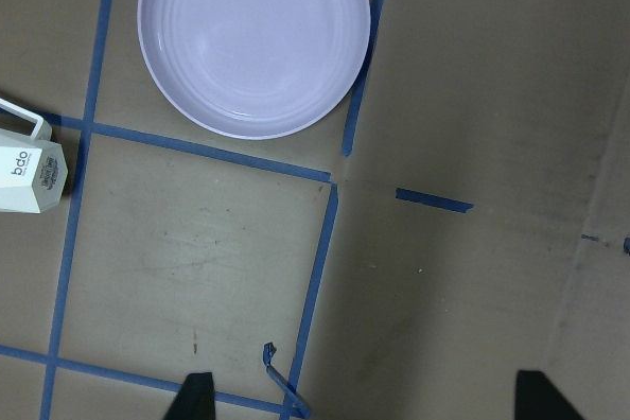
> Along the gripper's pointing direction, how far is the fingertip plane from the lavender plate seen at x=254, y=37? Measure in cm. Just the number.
30.0
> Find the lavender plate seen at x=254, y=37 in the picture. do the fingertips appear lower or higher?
lower
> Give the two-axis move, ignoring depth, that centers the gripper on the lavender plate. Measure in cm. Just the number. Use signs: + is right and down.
[-8.0, -17.3]
